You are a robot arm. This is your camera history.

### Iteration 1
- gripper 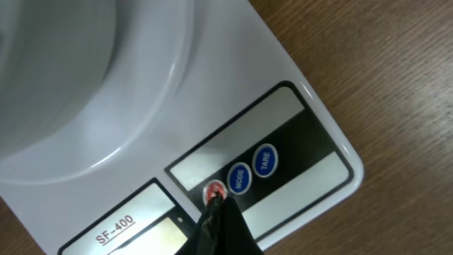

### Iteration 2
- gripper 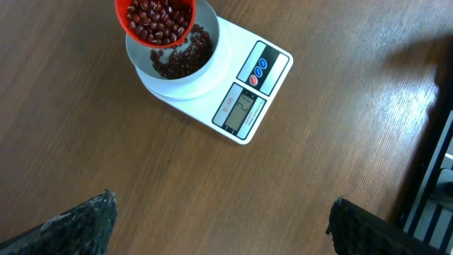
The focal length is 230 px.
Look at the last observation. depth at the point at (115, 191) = 350 mm
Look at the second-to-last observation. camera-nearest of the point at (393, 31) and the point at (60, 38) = the point at (60, 38)
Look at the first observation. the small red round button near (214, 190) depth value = 107 mm
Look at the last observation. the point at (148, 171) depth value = 350 mm
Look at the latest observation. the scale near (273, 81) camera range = 338 mm
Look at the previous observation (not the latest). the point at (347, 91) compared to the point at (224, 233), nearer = the point at (224, 233)
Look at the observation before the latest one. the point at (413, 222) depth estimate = 117 mm
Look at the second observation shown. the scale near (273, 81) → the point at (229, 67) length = 67 mm
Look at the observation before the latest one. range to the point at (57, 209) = 112 mm
